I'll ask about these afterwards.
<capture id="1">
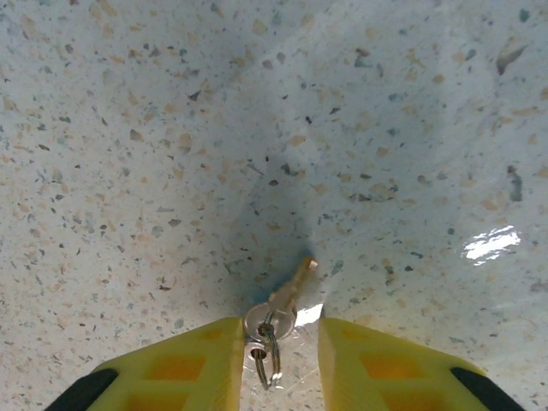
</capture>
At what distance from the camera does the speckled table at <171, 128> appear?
8.2 cm.
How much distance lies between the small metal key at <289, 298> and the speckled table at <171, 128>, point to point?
5.3 cm.
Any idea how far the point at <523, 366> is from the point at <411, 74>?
7.4 cm.
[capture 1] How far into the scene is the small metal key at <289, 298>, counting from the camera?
8.9 cm.
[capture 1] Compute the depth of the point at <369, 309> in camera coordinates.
8.5 cm.
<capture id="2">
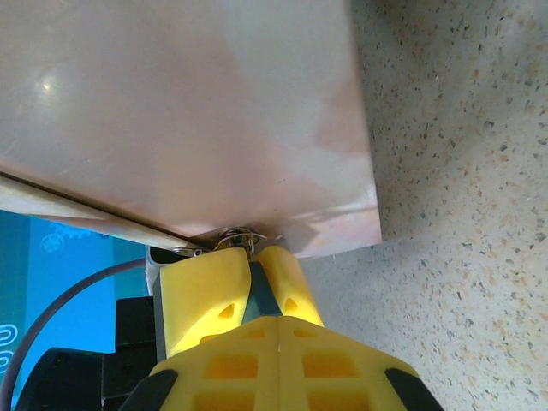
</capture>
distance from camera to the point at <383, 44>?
18.8 cm.
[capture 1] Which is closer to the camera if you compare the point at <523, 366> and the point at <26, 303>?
The point at <523, 366>.
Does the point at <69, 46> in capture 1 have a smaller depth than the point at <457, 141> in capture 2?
Yes.
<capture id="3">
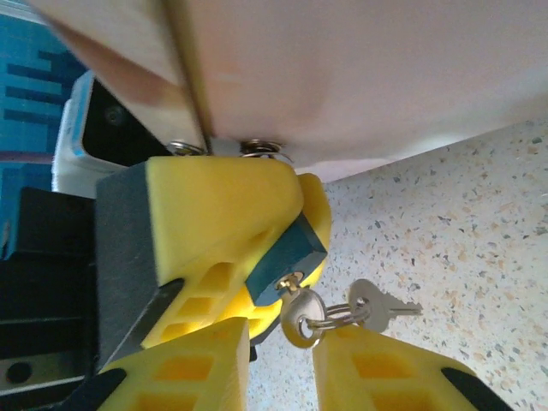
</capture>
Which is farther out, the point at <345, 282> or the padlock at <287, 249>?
The point at <345, 282>.
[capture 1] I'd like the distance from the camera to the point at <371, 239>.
7.9 cm.
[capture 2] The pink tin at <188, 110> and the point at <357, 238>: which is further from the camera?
The point at <357, 238>.
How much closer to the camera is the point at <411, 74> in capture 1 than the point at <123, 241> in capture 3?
2.4 cm.
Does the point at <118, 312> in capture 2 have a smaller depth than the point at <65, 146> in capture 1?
No.
